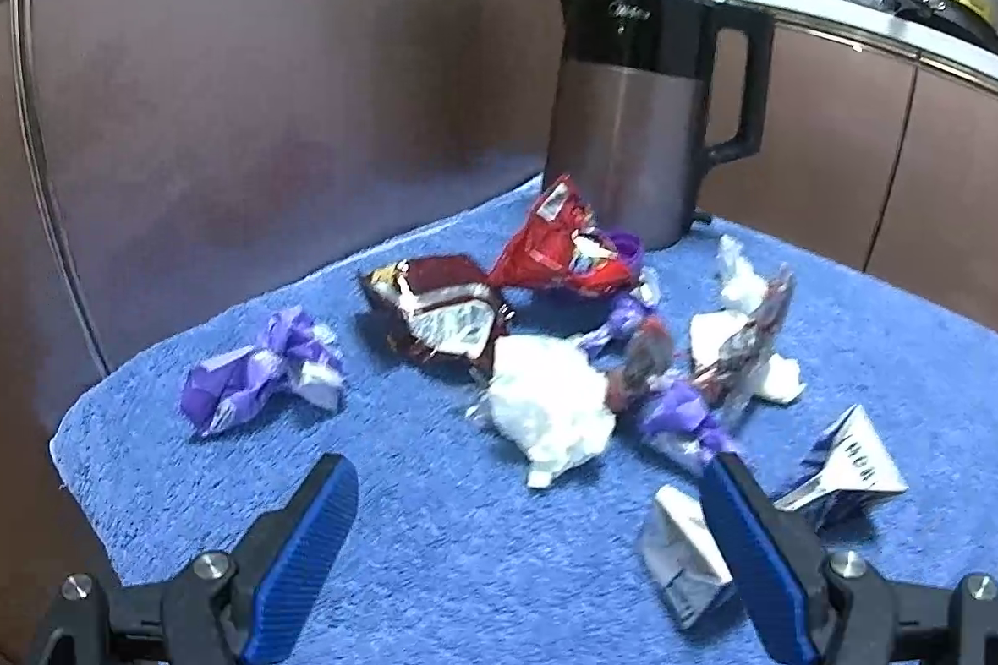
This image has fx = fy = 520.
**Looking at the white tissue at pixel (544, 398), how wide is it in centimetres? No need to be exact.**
6

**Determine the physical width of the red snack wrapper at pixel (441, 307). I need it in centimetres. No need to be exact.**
9

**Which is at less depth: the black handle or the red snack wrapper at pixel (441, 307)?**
red snack wrapper

